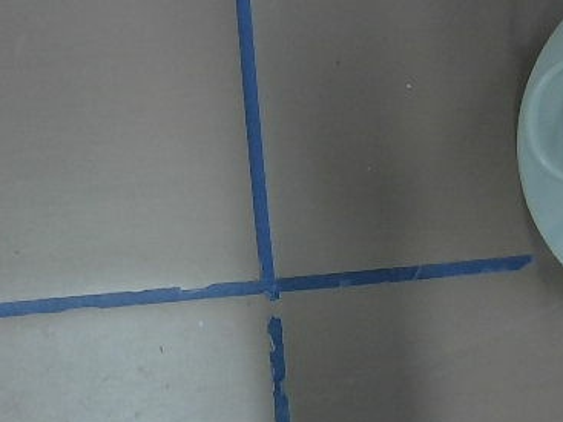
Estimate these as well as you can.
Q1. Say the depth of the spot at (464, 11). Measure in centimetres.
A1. I'd estimate 50.1 cm.

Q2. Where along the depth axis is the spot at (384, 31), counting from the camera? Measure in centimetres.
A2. About 49.8 cm from the camera.

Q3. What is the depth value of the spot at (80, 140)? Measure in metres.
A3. 0.487 m or so.

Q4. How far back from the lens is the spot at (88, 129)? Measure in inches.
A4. Its depth is about 19.2 in.

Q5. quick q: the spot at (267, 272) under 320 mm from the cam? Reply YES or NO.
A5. NO

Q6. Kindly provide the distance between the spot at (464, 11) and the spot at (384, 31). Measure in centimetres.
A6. That's roughly 5.7 cm.

